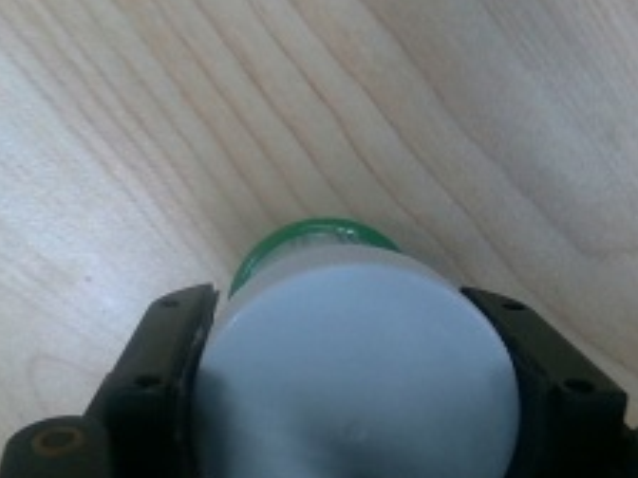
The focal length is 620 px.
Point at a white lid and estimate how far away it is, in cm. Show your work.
Position in the image: (354, 391)
Opposite edges: (195, 405), (516, 405)
Span in pixels = 516 - 195 = 321 px
Physical span ≈ 4.1 cm
Depth = focal length × physical span / span in pixels = 620 × 4.1 / 321 = 7.9 cm
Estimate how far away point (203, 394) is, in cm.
7.9
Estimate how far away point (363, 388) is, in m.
0.077
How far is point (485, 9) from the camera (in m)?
0.133
